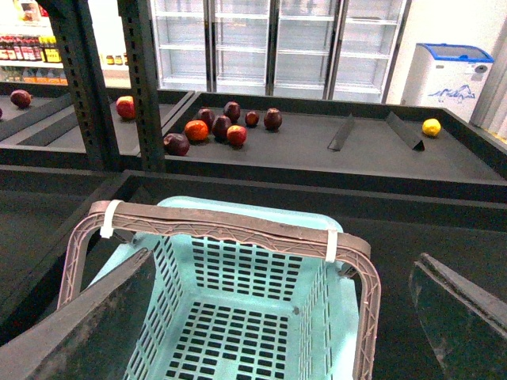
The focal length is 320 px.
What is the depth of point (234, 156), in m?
1.14
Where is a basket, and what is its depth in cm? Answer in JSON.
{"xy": [242, 309], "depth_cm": 56.3}
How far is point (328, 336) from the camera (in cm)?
36.5
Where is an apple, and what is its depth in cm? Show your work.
Location: (236, 134)
Edge pixels: (236, 125), (236, 146)
Span in pixels = 146 - 125 = 21 px
True span ≈ 7.8 cm
Distance from the camera = focal length · true span / span in pixels = 320 · 7.8 / 21 = 118.9 cm
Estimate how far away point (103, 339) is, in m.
0.07
